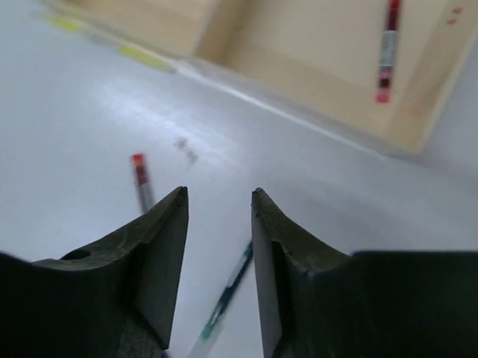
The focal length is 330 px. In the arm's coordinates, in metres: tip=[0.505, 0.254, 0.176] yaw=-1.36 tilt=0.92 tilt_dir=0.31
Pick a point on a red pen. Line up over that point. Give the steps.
Red pen: pixel (387, 64)
Spot straight below the gripper: (248, 181)
Error right in the picture: about 0.118 m
Error up in the picture: about 0.098 m
Picture right, in the arm's axes = (cos(yaw), sin(yaw)) = (cos(-1.36), sin(-1.36)) = (0.209, -0.978)
Picture up, in the arm's axes = (-sin(yaw), cos(yaw)) = (0.978, 0.209)
Move = error right * picture right + error up * picture up = 0.118 * (0.209, -0.978) + 0.098 * (0.978, 0.209) = (0.121, -0.095) m
Goal = tip + move = (0.505, 0.254) + (0.121, -0.095) = (0.626, 0.159) m
Length of the move = sqrt(0.121^2 + (-0.095)^2) = 0.154 m
Already lined up (within 0.02 m)? 0.154 >= 0.02, so no
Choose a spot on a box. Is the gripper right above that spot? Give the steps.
Box: pixel (290, 19)
Spot straight below the gripper: (248, 181)
Error right in the picture: about 0.038 m
Error up in the picture: about 0.142 m
Picture right, in the arm's axes = (cos(yaw), sin(yaw)) = (cos(-1.36), sin(-1.36)) = (0.209, -0.978)
Picture up, in the arm's axes = (-sin(yaw), cos(yaw)) = (0.978, 0.209)
Move = error right * picture right + error up * picture up = 0.038 * (0.209, -0.978) + 0.142 * (0.978, 0.209) = (0.147, -0.007) m
Goal = tip + move = (0.505, 0.254) + (0.147, -0.007) = (0.652, 0.247) m
Length of the move = sqrt(0.147^2 + (-0.007)^2) = 0.147 m
Lined up (within 0.02 m)? 0.147 >= 0.02, so no
